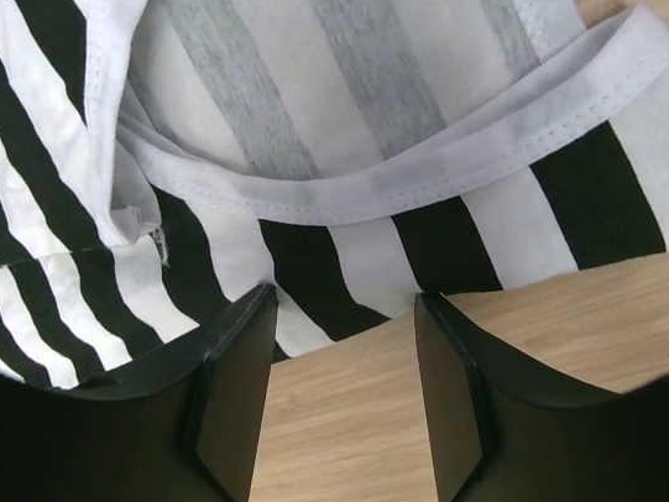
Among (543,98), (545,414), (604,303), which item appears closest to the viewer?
(545,414)

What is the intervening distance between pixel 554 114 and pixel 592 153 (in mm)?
14

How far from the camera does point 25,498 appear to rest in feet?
0.143

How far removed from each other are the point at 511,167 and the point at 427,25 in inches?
1.56

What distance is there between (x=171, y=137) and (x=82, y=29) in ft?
0.115

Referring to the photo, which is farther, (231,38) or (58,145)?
(58,145)

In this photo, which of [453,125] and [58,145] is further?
[58,145]

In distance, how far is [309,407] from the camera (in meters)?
0.185

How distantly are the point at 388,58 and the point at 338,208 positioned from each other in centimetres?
4.1

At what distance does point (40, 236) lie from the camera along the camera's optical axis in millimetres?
169

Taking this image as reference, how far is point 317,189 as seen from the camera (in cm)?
13.3

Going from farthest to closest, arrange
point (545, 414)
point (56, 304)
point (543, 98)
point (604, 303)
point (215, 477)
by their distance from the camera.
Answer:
1. point (56, 304)
2. point (604, 303)
3. point (543, 98)
4. point (215, 477)
5. point (545, 414)

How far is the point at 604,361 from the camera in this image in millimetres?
142

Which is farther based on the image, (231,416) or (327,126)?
(327,126)

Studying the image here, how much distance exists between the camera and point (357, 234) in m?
0.139

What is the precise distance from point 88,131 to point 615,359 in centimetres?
16.6

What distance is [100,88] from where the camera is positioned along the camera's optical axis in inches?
5.03

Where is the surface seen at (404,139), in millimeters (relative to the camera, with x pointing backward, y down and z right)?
(-125, -29, 18)

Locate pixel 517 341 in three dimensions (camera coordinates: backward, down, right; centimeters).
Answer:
(-14.8, 2.8, 5.7)

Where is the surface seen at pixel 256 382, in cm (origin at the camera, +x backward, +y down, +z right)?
(-12.3, 3.3, -1.9)

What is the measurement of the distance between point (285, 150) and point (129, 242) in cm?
5.6

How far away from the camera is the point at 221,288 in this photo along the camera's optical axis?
0.159m

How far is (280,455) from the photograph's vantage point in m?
0.201
